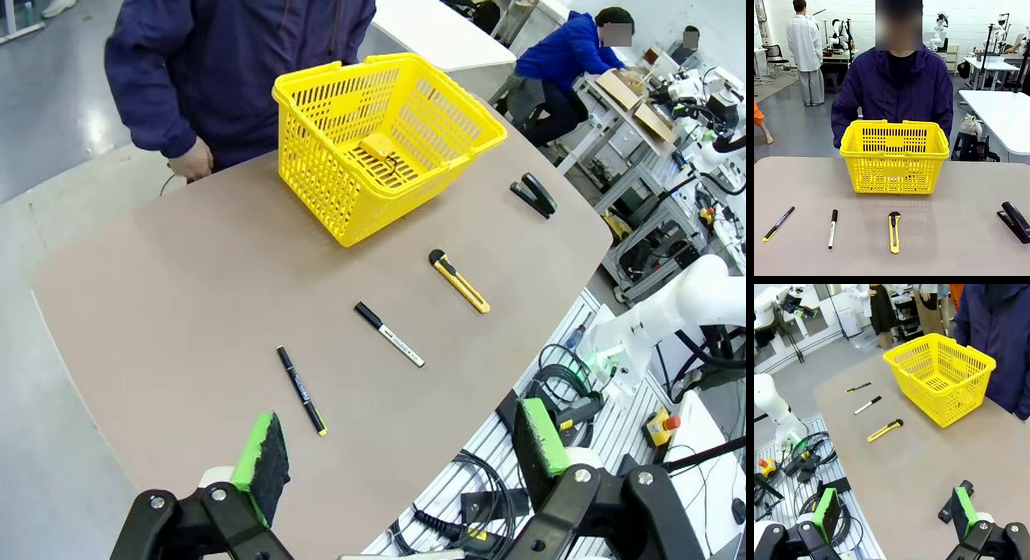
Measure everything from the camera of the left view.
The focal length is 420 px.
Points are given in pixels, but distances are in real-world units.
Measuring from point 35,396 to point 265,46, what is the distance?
4.277 feet

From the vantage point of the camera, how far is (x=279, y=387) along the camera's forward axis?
54.5 cm

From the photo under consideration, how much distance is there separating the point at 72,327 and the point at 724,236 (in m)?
2.771

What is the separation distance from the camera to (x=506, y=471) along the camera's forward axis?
787 mm

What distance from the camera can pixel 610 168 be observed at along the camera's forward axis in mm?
2974

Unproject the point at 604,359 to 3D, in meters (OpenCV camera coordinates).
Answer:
(0.557, 0.144, 0.930)

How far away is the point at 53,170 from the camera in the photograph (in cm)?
142.6

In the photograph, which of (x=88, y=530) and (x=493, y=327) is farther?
(x=88, y=530)

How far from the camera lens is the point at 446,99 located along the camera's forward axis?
2.421 ft

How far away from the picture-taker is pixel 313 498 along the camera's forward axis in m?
0.494

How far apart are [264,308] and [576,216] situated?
0.836 meters

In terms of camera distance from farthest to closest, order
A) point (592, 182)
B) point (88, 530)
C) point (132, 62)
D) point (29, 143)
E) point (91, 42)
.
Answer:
point (592, 182)
point (91, 42)
point (29, 143)
point (88, 530)
point (132, 62)

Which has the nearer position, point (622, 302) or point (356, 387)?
point (356, 387)

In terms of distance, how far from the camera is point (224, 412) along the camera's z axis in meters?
0.502

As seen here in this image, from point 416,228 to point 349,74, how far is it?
303mm

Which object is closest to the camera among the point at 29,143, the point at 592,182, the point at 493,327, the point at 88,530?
the point at 493,327

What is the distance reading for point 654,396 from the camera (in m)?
1.053

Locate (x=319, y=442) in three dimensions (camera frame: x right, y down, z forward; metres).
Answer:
(-0.079, 0.185, 0.532)

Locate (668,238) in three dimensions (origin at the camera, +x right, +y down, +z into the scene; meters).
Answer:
(1.834, -0.396, 2.209)

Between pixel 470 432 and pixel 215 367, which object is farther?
pixel 470 432

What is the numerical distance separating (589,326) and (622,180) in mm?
1510

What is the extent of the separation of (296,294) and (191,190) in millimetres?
251

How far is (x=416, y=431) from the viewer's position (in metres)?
0.589
